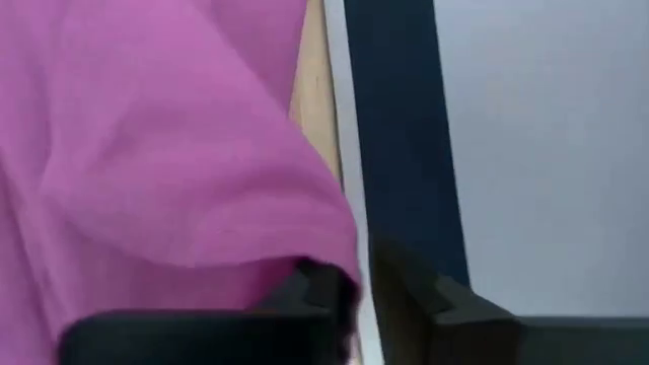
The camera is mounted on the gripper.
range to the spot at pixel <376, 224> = 18.3 cm
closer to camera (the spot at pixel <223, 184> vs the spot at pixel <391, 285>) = the spot at pixel <391, 285>
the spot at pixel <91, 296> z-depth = 11.3 cm
